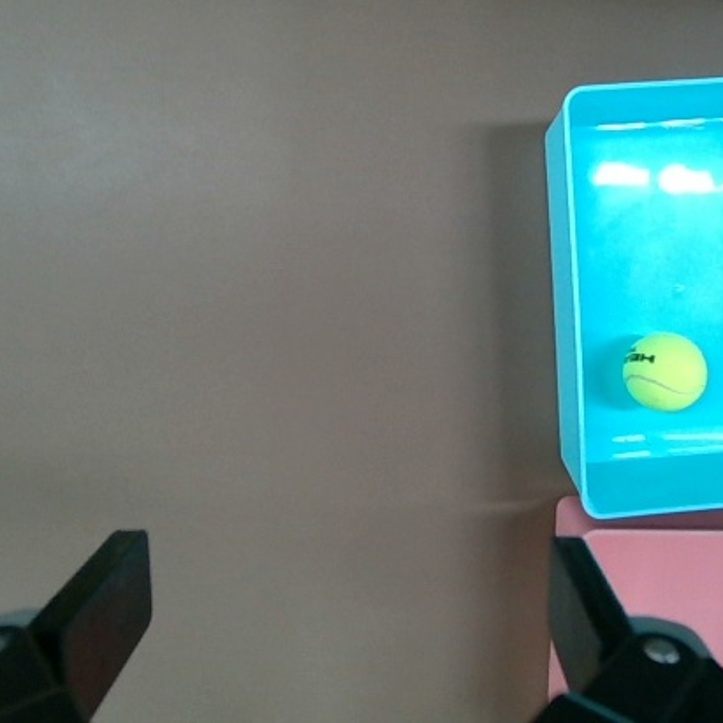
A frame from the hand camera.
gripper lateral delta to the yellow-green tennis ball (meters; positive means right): 0.226
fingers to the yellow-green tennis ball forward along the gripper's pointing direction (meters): 0.378
